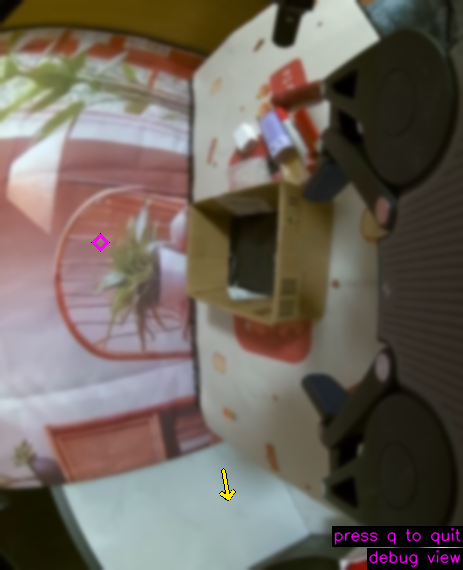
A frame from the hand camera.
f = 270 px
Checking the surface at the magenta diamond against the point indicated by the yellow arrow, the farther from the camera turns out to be the point indicated by the yellow arrow.
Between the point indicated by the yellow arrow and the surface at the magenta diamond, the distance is 116.0 cm.
